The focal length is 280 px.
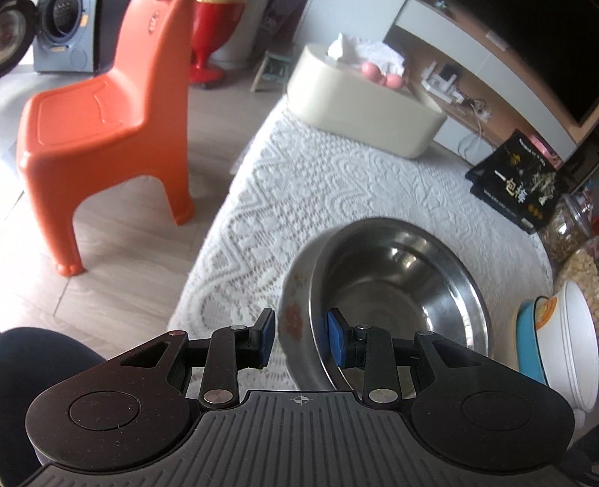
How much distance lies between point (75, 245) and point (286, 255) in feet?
1.723

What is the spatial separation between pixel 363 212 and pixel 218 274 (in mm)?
180

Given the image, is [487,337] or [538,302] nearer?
[487,337]

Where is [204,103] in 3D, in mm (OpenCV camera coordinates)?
(-405, -607, 1025)

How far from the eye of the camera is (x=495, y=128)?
1668 millimetres

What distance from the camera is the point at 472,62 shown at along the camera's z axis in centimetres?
113.5

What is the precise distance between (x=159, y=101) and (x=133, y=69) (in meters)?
0.175

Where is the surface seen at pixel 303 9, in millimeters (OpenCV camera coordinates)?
(15, -1380, 1195)

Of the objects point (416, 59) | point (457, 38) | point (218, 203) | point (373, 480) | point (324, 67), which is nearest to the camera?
point (373, 480)

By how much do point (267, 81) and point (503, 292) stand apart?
1.298 metres

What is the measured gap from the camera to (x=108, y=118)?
16.32 inches

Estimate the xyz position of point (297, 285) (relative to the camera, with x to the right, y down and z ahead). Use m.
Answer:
(-0.002, 0.022, 0.159)

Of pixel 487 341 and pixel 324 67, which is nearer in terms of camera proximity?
pixel 487 341

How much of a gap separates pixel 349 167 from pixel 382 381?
0.324 m

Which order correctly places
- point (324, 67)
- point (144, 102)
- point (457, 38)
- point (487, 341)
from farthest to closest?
point (457, 38), point (144, 102), point (324, 67), point (487, 341)

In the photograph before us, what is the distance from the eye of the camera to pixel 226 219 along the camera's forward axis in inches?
9.72

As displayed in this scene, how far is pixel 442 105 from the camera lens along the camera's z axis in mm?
1451

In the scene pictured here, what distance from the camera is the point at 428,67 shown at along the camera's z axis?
1455mm

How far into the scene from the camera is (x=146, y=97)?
0.379 metres

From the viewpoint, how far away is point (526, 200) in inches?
17.45

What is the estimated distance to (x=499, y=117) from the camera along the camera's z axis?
159.1 centimetres

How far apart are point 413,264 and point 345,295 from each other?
0.066m

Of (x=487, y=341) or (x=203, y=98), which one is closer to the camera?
(x=487, y=341)
